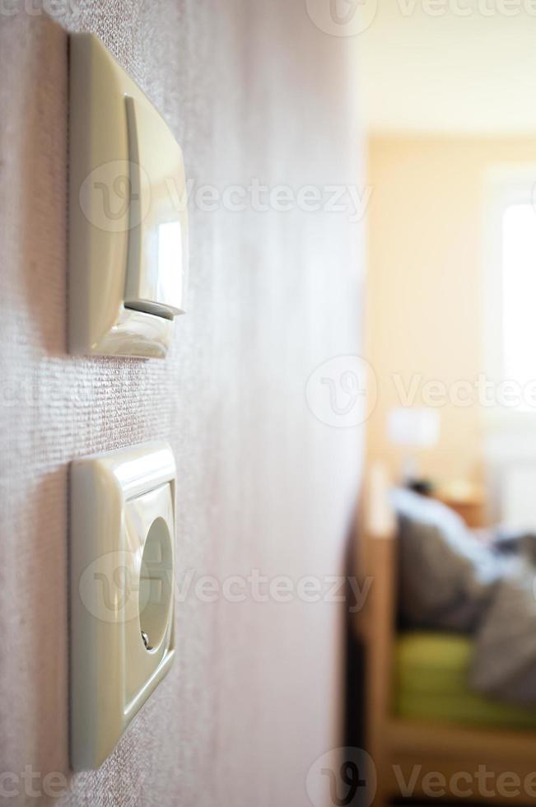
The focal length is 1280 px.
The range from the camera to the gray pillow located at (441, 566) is 4.02 m.
